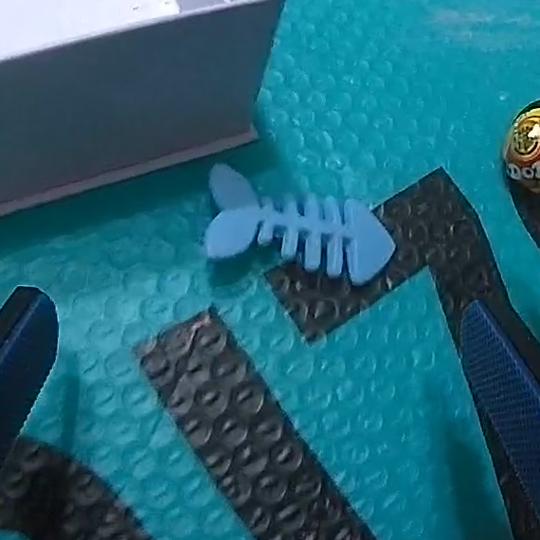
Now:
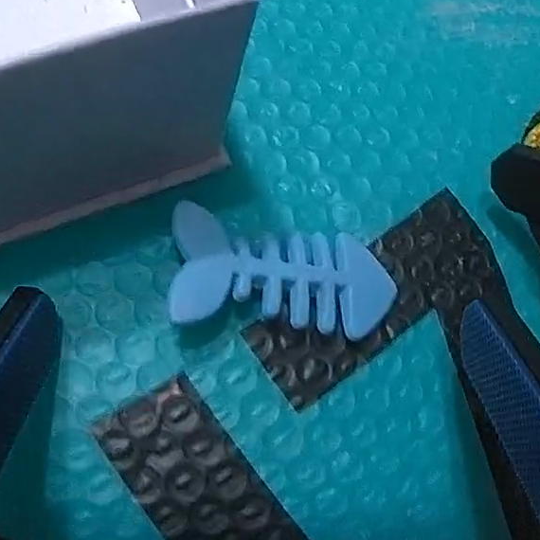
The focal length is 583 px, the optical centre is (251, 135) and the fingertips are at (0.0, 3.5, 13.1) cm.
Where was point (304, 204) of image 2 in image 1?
[318, 174]
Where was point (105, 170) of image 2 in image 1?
[155, 134]
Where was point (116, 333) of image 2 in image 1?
[157, 271]
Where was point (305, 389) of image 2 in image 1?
[316, 325]
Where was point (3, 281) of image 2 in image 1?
[61, 229]
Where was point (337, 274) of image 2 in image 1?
[345, 229]
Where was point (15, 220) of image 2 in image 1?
[71, 177]
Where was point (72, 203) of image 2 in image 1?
[124, 163]
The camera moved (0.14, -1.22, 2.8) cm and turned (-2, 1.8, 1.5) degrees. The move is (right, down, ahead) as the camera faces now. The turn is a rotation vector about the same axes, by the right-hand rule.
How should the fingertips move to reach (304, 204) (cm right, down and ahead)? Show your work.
Same point in image 1: (318, 174)
Lens distortion: small
Corrected for the turn = (318, 174) rotated by (2, -1.8, -1.5) degrees = (300, 152)
Parallax in y = 152 − 204 = -52 px
Pixels from centre = 152 − 135 = 17 px
Depth = (focal length × move down − pixels from centre × move ahead) / parallax = (583 × (-1.22) − 17 × 2.8) / (-52) = (-711.26 − 47.6) / (-52) = -758.86 / (-52) = 14.6 cm
Right of the camera = (x − centre x) × depth / focal length = (304 − 251) × 14.6 / 583 = 1.3 cm
Down from the camera = (y − centre y) × depth / focal length = (204 − 135) × 14.6 / 583 = 1.7 cm
Offset = (right, down, depth) − fingertips = (1.3, 1.7, 14.6) − (0.0, 3.5, 13.1) = (1.3, -1.8, 1.5) cm
If I closed now, would that point be between the fingertips? no
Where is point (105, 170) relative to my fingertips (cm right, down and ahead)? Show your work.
Same point in image 1: (155, 134)
Lens distortion: small
Corrected for the turn = (155, 134) rotated by (2, -1.8, -1.5) degrees = (136, 116)
Parallax in y = 116 − 170 = -54 px
Pixels from centre = 116 − 135 = -19 px
Depth = (focal length × move down − pixels from centre × move ahead) / parallax = (583 × (-1.22) − (-19) × 2.8) / (-54) = (-711.26 − (-53.2)) / (-54) = -658.06 / (-54) = 12.2 cm
Right of the camera = (x − centre x) × depth / focal length = (105 − 251) × 12.2 / 583 = -3.1 cm
Down from the camera = (y − centre y) × depth / focal length = (170 − 135) × 12.2 / 583 = 0.7 cm
Offset = (right, down, depth) − fingertips = (-3.1, 0.7, 12.2) − (0.0, 3.5, 13.1) = (-3.1, -2.8, -0.9) cm
If I closed now, would that point be between the fingertips? no
